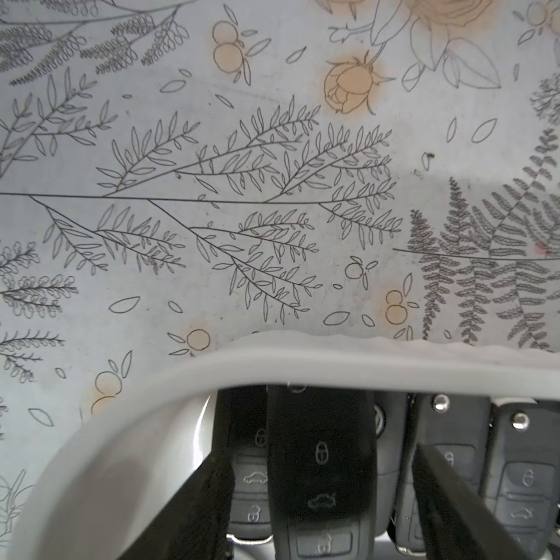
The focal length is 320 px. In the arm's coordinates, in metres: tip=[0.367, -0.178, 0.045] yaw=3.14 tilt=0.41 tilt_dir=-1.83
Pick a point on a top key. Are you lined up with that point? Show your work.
Top key: pixel (320, 461)
Where the gripper would land: (318, 460)
Offset right in the picture ≈ 0.000 m
Offset up in the picture ≈ 0.003 m
Picture right, in the arm's axes = (cos(yaw), sin(yaw)) = (cos(3.14), sin(3.14)) = (-1.000, 0.002)
Picture up, in the arm's axes = (-sin(yaw), cos(yaw)) = (-0.002, -1.000)
Move = offset right × picture right + offset up × picture up = 0.000 × (-1.000, 0.002) + 0.003 × (-0.002, -1.000) = (0.000, -0.003) m
Target = tip + move = (0.367, -0.178) + (0.000, -0.003) = (0.367, -0.181) m
Distance to move = √(0.000² + (-0.003)²) = 0.003 m
Lined up (within 0.02 m)? 0.003 < 0.02, so yes
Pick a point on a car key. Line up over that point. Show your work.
Car key: pixel (320, 431)
Where the gripper would land: (318, 460)
Offset right in the picture ≈ 0.000 m
Offset up in the picture ≈ 0.011 m
Picture right, in the arm's axes = (cos(yaw), sin(yaw)) = (cos(3.14), sin(3.14)) = (-1.000, 0.002)
Picture up, in the arm's axes = (-sin(yaw), cos(yaw)) = (-0.002, -1.000)
Move = offset right × picture right + offset up × picture up = 0.000 × (-1.000, 0.002) + 0.011 × (-0.002, -1.000) = (0.000, -0.011) m
Target = tip + move = (0.367, -0.178) + (0.000, -0.011) = (0.367, -0.189) m
Distance to move = √(0.000² + (-0.011)²) = 0.011 m
Already lined up (within 0.02 m)? 0.011 < 0.02, so yes
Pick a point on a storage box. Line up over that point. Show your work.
Storage box: pixel (397, 371)
Where the gripper would land: (318, 460)
Offset right in the picture ≈ 0.012 m
Offset up in the picture ≈ 0.037 m
Picture right, in the arm's axes = (cos(yaw), sin(yaw)) = (cos(3.14), sin(3.14)) = (-1.000, 0.002)
Picture up, in the arm's axes = (-sin(yaw), cos(yaw)) = (-0.002, -1.000)
Move = offset right × picture right + offset up × picture up = 0.012 × (-1.000, 0.002) + 0.037 × (-0.002, -1.000) = (-0.012, -0.037) m
Target = tip + move = (0.367, -0.178) + (-0.012, -0.037) = (0.355, -0.215) m
Distance to move = √((-0.012)² + (-0.037)²) = 0.039 m
Already lined up (within 0.02 m)? 0.039 ≥ 0.02, so no
